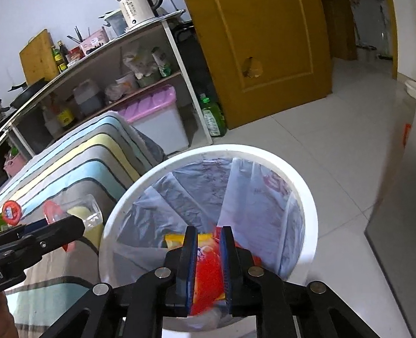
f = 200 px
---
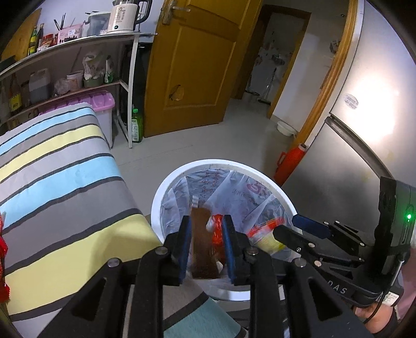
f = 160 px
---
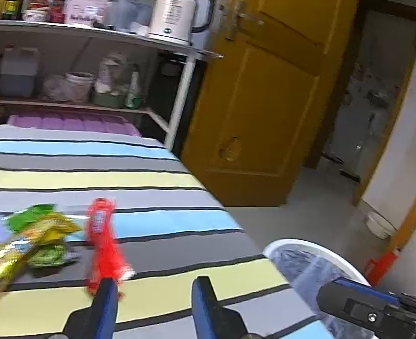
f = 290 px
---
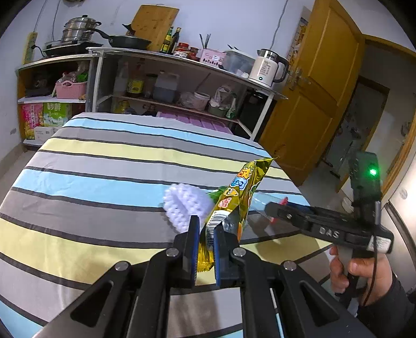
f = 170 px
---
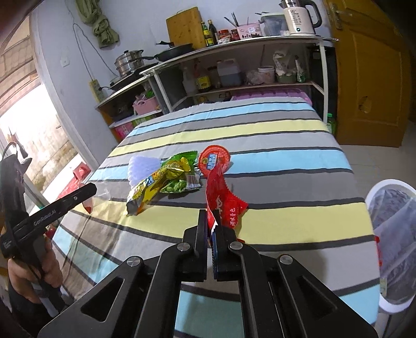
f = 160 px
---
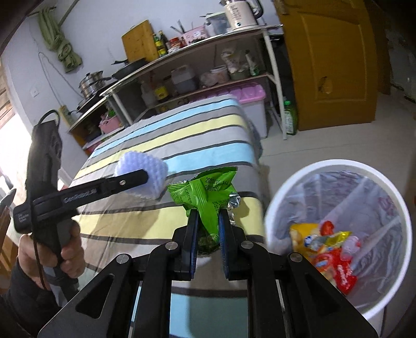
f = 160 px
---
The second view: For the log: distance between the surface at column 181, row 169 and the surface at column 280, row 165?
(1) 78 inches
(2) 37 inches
(2)
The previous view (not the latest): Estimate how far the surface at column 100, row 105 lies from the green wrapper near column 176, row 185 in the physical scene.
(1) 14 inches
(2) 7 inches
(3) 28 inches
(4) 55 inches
(4)
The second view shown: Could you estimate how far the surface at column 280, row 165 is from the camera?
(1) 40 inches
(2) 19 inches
(1)
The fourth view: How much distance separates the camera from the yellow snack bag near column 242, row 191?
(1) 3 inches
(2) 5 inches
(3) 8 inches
(2)
